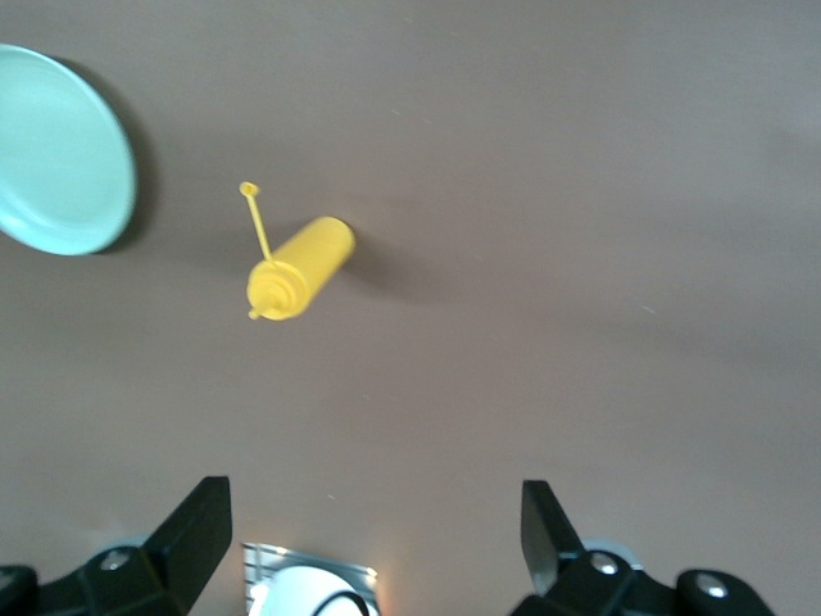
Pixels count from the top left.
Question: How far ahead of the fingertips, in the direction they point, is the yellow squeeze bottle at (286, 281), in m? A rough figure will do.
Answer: About 0.21 metres along the axis.

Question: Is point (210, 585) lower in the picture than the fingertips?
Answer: Yes.

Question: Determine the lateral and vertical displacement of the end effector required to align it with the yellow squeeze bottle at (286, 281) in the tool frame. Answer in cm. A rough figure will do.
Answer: Move the gripper 8 centimetres left and 6 centimetres up.

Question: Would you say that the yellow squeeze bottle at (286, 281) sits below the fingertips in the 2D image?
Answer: No.

